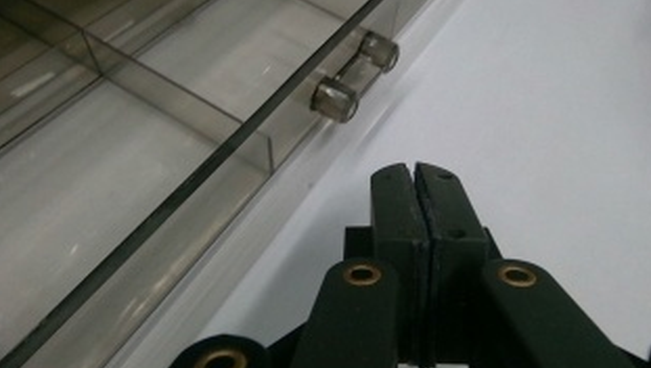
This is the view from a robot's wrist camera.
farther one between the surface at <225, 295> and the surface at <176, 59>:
The surface at <176, 59>.
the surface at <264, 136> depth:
11cm.
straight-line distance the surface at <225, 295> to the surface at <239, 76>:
7cm.
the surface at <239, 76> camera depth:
15cm.
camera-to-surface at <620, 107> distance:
15cm.
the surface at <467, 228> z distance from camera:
8cm.
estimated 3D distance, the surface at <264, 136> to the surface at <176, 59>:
6cm.
